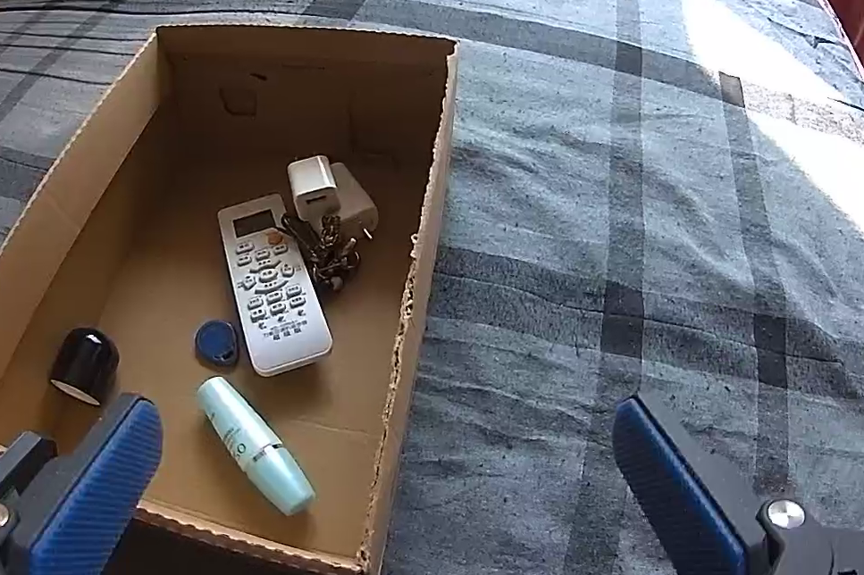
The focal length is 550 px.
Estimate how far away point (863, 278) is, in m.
0.329
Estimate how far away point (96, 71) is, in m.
0.507
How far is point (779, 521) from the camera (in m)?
0.063
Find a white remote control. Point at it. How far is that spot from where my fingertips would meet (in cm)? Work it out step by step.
Where the fingertips would meet: pixel (395, 391), depth ≈ 12.9 cm
White remote control: pixel (284, 327), depth ≈ 30.4 cm
Ahead = object depth - fingertip depth = 30.4 - 12.9 = 17.5 cm
Right of the fingertips ≈ -6.1 cm
Down from the fingertips ≈ 1.3 cm
Straight-line distance = √(ahead² + right² + down²) = √(17.5² + (-6.1)² + 1.3²) = 18.6 cm
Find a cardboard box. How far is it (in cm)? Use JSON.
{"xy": [115, 245], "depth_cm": 34.4}
